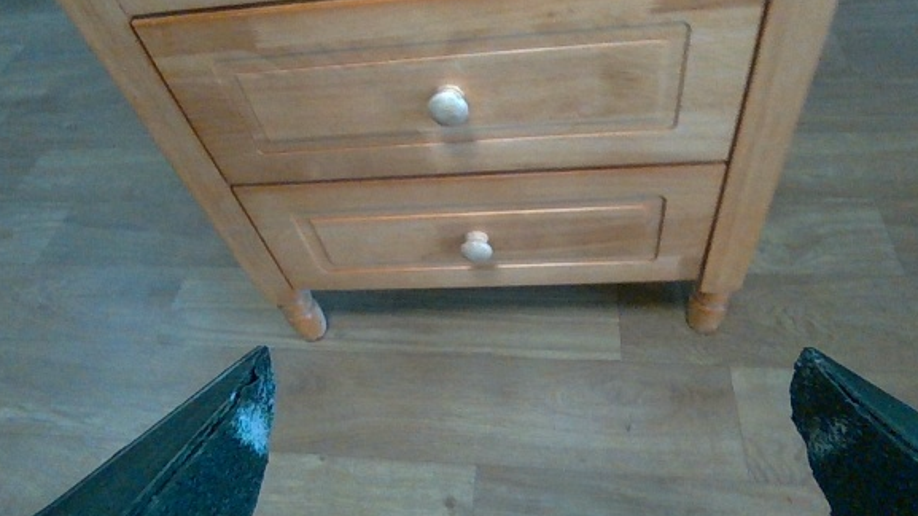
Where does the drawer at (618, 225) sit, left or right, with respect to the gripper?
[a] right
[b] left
a
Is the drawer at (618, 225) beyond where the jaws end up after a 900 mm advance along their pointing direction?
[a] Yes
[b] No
b
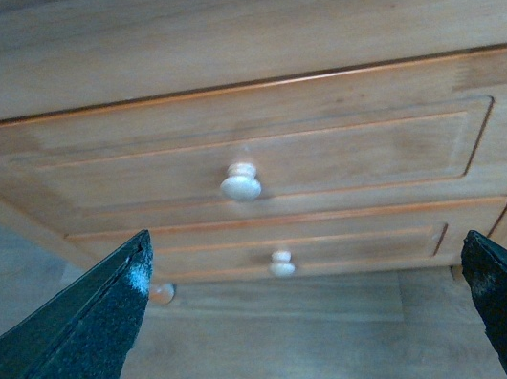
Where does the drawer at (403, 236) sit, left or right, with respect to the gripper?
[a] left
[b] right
b
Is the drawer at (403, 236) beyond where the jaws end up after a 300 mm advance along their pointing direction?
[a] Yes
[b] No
b
